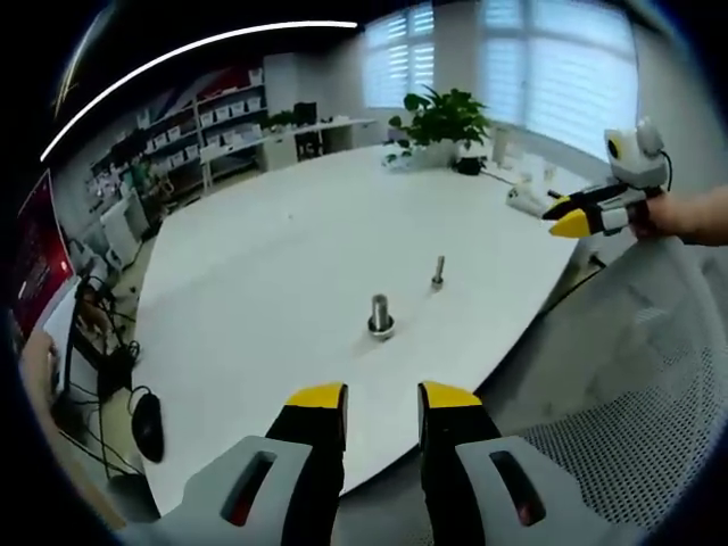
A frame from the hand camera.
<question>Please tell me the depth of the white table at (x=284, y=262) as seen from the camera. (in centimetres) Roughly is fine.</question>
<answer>About 46 centimetres.</answer>
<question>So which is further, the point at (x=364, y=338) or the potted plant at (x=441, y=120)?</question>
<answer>The potted plant at (x=441, y=120).</answer>
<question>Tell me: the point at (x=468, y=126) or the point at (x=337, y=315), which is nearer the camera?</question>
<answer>The point at (x=337, y=315).</answer>
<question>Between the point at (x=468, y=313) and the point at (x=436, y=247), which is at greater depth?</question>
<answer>The point at (x=436, y=247).</answer>
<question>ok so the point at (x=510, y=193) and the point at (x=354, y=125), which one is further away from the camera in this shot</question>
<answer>The point at (x=354, y=125).</answer>
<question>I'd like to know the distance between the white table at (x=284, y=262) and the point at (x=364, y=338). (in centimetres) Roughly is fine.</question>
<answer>About 25 centimetres.</answer>
